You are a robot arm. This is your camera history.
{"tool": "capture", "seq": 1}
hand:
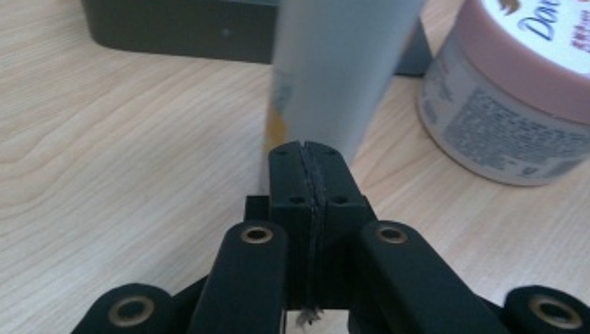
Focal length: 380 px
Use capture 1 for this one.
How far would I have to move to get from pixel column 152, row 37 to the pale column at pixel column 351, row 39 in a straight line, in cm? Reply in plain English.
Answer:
In the real scene, pixel column 152, row 37 and the pale column at pixel column 351, row 39 are separated by 15.8 cm, point to point.
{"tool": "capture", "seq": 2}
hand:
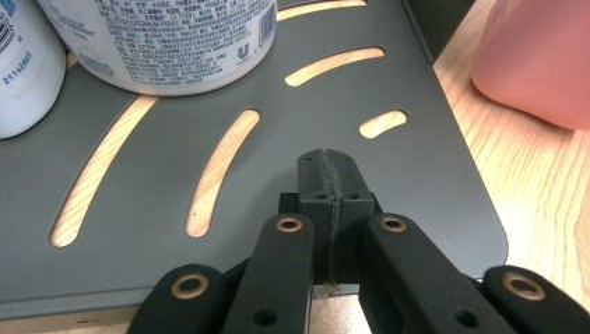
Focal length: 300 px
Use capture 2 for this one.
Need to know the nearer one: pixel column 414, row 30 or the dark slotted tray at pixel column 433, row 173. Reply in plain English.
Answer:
When pixel column 414, row 30 and the dark slotted tray at pixel column 433, row 173 are compared by distance to the camera, the closer is the dark slotted tray at pixel column 433, row 173.
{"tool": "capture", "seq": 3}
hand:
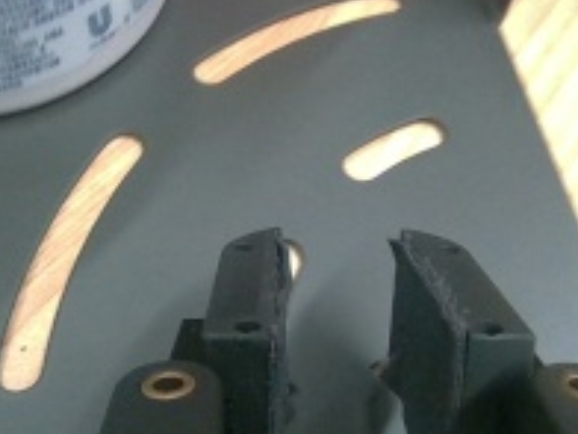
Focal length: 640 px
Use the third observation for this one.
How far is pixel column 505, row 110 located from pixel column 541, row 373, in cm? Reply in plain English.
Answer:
The actual distance between pixel column 505, row 110 and pixel column 541, row 373 is close to 9.0 cm.
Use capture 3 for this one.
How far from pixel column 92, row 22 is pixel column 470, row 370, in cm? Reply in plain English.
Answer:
The distance separating pixel column 470, row 370 and pixel column 92, row 22 is roughly 9.9 cm.
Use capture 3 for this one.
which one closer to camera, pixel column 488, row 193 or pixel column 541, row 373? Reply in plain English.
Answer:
Of the two, pixel column 488, row 193 and pixel column 541, row 373, the one nearest the camera is pixel column 541, row 373.
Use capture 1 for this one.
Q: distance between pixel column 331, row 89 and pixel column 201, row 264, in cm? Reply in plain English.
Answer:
As the crow flies, pixel column 331, row 89 to pixel column 201, row 264 is 9.3 cm.
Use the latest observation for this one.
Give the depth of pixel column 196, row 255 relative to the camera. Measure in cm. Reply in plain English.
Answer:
Pixel column 196, row 255 appears at a camera distance of 12.3 cm.
